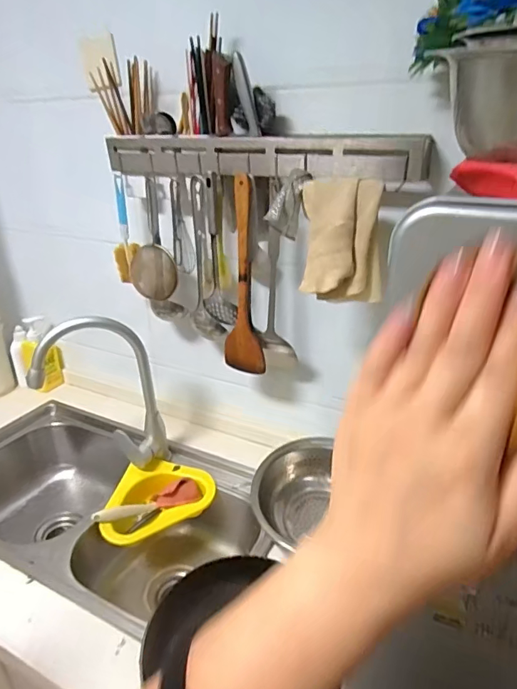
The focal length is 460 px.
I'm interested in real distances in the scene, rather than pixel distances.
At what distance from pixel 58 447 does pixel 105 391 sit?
0.254m

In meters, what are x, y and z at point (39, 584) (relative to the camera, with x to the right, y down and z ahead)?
(-0.358, 0.393, 0.747)

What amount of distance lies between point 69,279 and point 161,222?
0.578 meters

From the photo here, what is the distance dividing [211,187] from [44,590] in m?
0.718

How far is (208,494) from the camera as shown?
0.955 meters

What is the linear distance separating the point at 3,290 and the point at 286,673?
49.68 inches

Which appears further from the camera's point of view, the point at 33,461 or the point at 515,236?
the point at 33,461

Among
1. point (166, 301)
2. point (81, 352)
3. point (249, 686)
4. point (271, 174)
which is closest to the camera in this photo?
point (249, 686)

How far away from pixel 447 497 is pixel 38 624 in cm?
73.6

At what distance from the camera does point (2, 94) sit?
1.090 meters

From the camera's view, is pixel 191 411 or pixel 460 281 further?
pixel 191 411

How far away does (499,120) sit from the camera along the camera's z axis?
30.3 centimetres

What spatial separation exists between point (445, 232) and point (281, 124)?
67.0 cm

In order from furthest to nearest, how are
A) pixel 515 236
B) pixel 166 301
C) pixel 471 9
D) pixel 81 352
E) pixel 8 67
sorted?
pixel 81 352 → pixel 8 67 → pixel 166 301 → pixel 471 9 → pixel 515 236

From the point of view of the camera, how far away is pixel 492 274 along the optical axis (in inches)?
7.19

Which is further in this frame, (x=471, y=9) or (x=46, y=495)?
(x=46, y=495)

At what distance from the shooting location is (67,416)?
1.217 metres

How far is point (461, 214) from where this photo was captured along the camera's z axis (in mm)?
189

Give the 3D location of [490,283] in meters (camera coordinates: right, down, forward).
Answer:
(0.093, -0.024, 0.183)

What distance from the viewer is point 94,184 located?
1341 millimetres

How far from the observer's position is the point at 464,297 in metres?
0.190

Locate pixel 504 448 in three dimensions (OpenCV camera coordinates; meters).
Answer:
(0.098, 0.041, 0.181)

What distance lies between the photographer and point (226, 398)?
3.704 ft
